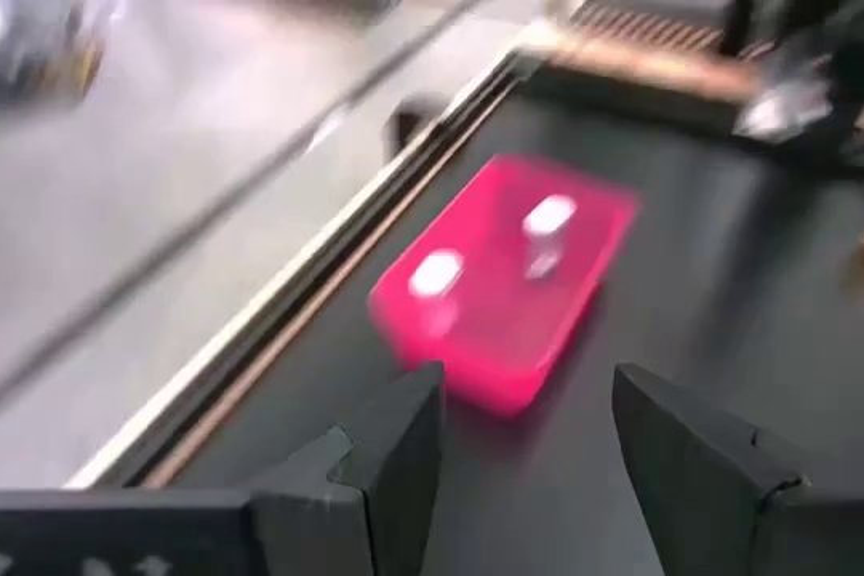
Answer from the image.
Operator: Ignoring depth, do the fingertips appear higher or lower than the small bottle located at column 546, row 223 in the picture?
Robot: Lower
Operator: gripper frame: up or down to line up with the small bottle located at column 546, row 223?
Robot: Down
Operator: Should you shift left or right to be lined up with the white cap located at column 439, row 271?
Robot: Left
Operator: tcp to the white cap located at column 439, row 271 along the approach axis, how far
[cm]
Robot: ~24.9 centimeters
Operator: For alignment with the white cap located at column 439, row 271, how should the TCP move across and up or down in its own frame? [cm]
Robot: 4.3 centimeters to the left, 5.4 centimeters down
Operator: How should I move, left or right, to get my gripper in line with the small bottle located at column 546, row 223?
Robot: Right
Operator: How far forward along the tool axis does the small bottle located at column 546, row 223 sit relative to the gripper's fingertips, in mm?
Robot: ~298 millimeters
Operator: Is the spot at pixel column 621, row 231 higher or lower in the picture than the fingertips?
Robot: Higher
